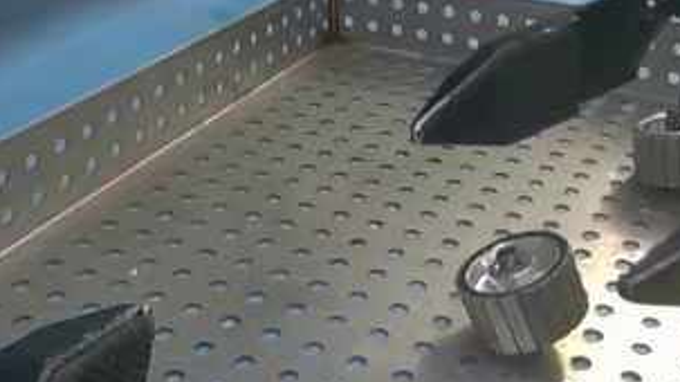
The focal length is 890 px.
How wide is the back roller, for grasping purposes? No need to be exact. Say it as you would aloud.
Three centimetres
